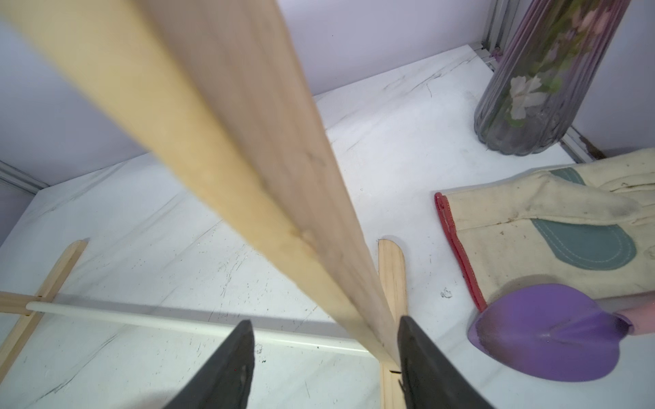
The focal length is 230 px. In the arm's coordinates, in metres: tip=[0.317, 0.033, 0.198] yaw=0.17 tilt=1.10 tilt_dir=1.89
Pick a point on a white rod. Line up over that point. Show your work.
White rod: at (339, 345)
Spot straight below the gripper: (372, 356)
Error right in the picture: about -0.034 m
Error up in the picture: about 0.010 m
Picture right, in the arm's axes = (cos(yaw), sin(yaw)) = (cos(0.17), sin(0.17)) = (0.986, 0.169)
Picture up, in the arm's axes = (-sin(yaw), cos(yaw)) = (-0.169, 0.986)
Move = error right * picture right + error up * picture up = -0.034 * (0.986, 0.169) + 0.010 * (-0.169, 0.986) = (-0.035, 0.004) m
New position = tip + move = (0.317, 0.033) + (-0.035, 0.004) = (0.282, 0.037) m
Distance to move = sqrt((-0.035)^2 + 0.004^2) = 0.035 m
Lined up already (within 0.02 m)? 0.035 >= 0.02, so no
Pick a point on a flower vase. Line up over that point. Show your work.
Flower vase: at (530, 101)
Spot straight below the gripper: (372, 356)
Error right in the picture: about 0.206 m
Error up in the picture: about 0.215 m
Picture right, in the arm's axes = (cos(yaw), sin(yaw)) = (cos(0.17), sin(0.17)) = (0.986, 0.169)
Picture up, in the arm's axes = (-sin(yaw), cos(yaw)) = (-0.169, 0.986)
Move = error right * picture right + error up * picture up = 0.206 * (0.986, 0.169) + 0.215 * (-0.169, 0.986) = (0.167, 0.247) m
New position = tip + move = (0.317, 0.033) + (0.167, 0.247) = (0.484, 0.280) m
Distance to move = sqrt(0.167^2 + 0.247^2) = 0.298 m
Lined up already (within 0.02 m)? 0.298 >= 0.02, so no
